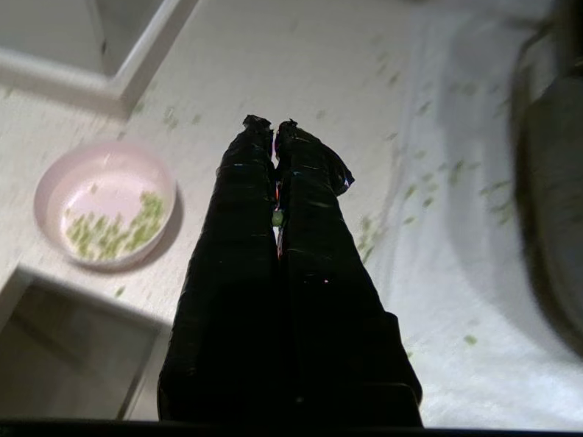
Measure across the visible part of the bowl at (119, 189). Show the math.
Physical span ≈ 12.3 cm
Edges: (60, 248), (155, 154)
Apparent span = √((155 − 60)² + (248 − 154)²) = 134 px
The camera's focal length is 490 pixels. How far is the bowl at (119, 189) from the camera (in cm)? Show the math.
Depth = focal length × physical span / apparent span = 490 × 12.3 / 134 = 45.0 cm
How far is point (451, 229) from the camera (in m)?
0.45
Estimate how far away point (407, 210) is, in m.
0.46
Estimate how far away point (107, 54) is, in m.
0.45
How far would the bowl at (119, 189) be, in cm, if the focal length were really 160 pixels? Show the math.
Depth = focal length × physical span / apparent span = 160 × 12.3 / 134 = 14.7 cm
